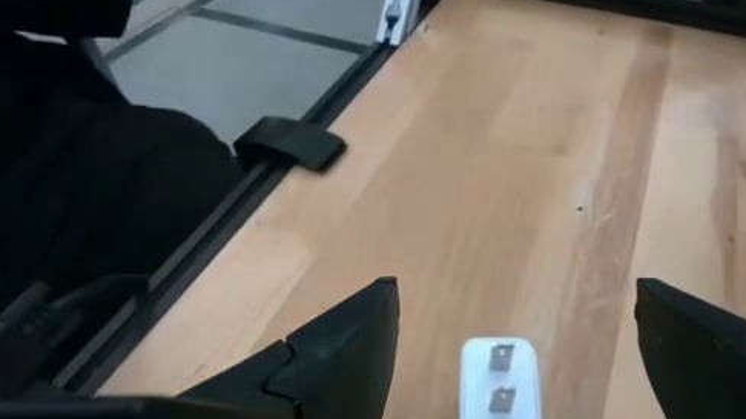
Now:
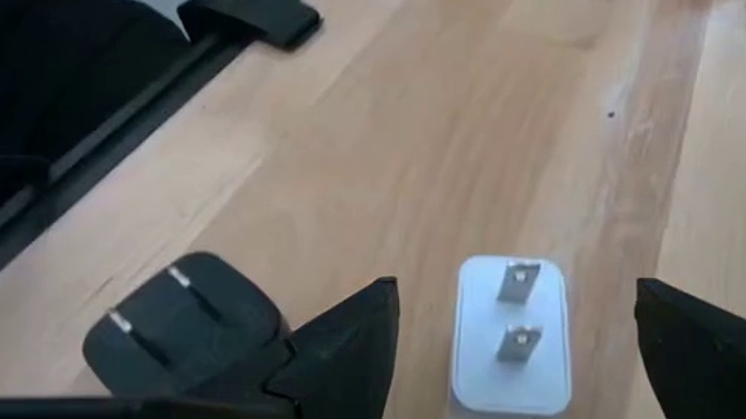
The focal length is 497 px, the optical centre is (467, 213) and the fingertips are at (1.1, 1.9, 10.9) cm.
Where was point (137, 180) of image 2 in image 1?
[214, 286]
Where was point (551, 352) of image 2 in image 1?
[527, 404]
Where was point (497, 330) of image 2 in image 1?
[488, 390]
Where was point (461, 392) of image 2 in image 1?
out of view
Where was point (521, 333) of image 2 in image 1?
[502, 392]
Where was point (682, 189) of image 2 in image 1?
[638, 266]
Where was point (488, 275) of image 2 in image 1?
[481, 352]
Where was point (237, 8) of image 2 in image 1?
[277, 140]
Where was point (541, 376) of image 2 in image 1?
out of view
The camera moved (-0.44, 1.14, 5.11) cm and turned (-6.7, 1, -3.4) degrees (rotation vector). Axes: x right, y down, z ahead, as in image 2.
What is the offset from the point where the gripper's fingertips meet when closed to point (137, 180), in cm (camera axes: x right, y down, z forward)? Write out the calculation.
In image 1: (214, 286)
Lens distortion: small
Corrected for the turn = (214, 286) rotated by (6.7, -1, 3.4) degrees = (203, 212)
Disparity in x = 203 - 137 = 66 px
Pixels from centre = 203 - 467 = -264 px
Depth = (focal length · move right - pixels from centre · move ahead) / disparity = (497 · (-0.44) - (-264) · 5.11) / 66 = (-218.68 - (-1349.04)) / 66 = 1130.36 / 66 = 17.1 cm
Right of the camera ≈ -11.5 cm
Down from the camera ≈ -1.1 cm
From the fingertips = (right, down, depth) - fingertips = (-11.5, -1.1, 17.1) - (1.1, 1.9, 10.9) = (-12.6, -3.0, 6.2) cm
If I closed now, would that point be between the fingertips? no
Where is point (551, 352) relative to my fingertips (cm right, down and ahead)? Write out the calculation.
In image 1: (527, 404)
Lens distortion: small
Corrected for the turn = (527, 404) rotated by (6.7, -1, 3.4) degrees = (507, 342)
Disparity in x = 507 - 551 = -44 px
Pixels from centre = 507 - 467 = 40 px
Depth = (focal length · move right - pixels from centre · move ahead) / disparity = (497 · (-0.44) - 40 · 5.11) / (-44) = (-218.68 - 204.4) / (-44) = -423.08 / (-44) = 9.6 cm
Right of the camera = (x - centre x) · depth / focal length = (551 - 467) · 9.6 / 497 = 1.6 cm
Down from the camera = (y - centre y) · depth / focal length = (352 - 213) · 9.6 / 497 = 2.7 cm
From the fingertips = (right, down, depth) - fingertips = (1.6, 2.7, 9.6) - (1.1, 1.9, 10.9) = (0.5, 0.8, -1.3) cm
If I closed now, would that point be between the fingertips? yes
